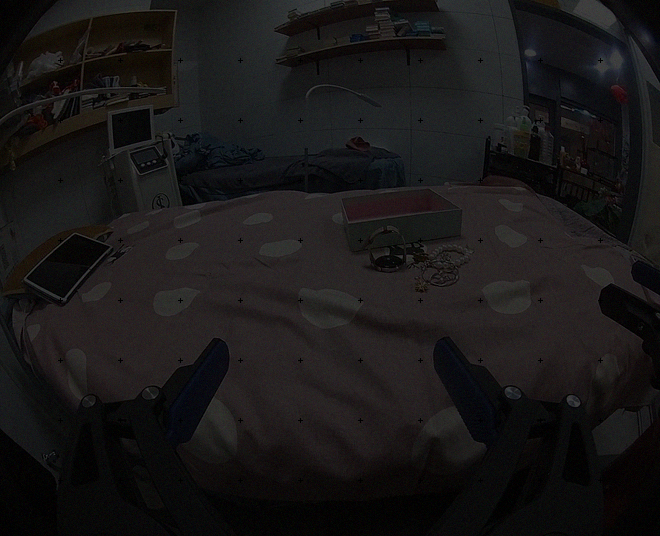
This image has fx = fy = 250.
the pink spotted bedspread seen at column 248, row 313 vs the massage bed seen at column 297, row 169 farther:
the massage bed
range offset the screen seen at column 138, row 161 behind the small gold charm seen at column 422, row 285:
76 cm
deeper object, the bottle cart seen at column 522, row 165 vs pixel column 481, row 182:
the bottle cart seen at column 522, row 165
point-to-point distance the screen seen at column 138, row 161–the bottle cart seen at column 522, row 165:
191 cm
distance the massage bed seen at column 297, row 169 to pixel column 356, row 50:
103 cm
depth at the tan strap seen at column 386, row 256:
36 cm
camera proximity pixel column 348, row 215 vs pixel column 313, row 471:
pixel column 313, row 471
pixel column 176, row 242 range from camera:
46 cm
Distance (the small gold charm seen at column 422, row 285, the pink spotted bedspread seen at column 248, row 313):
20 cm
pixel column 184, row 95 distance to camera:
202 cm
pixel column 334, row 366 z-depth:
20 cm
